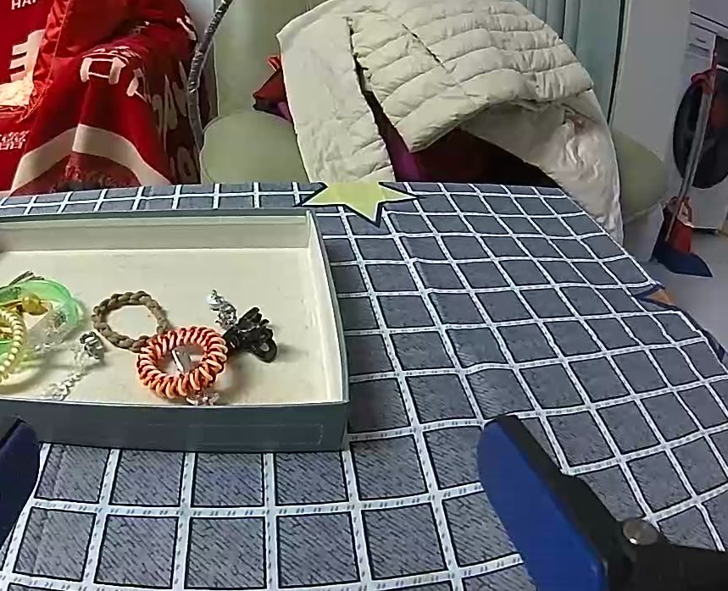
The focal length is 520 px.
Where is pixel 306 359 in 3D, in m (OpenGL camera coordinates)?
(-0.035, -0.039, -0.317)

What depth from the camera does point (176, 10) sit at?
139.4cm

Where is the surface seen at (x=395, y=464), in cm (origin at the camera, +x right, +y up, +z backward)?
(1.8, -8.6, -25.9)

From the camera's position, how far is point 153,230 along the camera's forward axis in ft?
1.304

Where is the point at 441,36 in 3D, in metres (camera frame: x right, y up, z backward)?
(0.130, 0.381, -0.710)

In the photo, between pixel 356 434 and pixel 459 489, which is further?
pixel 356 434

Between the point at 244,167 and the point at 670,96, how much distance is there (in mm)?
1292

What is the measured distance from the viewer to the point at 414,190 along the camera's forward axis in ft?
1.807

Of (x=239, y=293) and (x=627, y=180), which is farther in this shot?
(x=627, y=180)

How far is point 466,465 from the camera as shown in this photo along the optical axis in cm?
26.1

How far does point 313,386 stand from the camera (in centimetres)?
29.8

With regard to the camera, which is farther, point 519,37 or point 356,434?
point 519,37

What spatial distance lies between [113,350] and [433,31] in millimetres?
658

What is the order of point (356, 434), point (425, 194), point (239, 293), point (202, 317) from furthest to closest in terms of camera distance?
point (425, 194)
point (239, 293)
point (202, 317)
point (356, 434)

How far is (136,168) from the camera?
0.927 m

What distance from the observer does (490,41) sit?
717mm

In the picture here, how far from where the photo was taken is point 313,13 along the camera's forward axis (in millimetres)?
903

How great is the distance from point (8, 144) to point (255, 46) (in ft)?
2.069

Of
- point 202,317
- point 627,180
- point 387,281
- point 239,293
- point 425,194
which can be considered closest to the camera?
point 202,317

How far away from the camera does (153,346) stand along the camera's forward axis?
0.945 ft

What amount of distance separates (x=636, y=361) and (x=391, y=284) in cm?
19.9

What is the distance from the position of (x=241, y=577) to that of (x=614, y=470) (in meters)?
0.206

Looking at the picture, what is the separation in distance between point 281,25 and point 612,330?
1119 mm
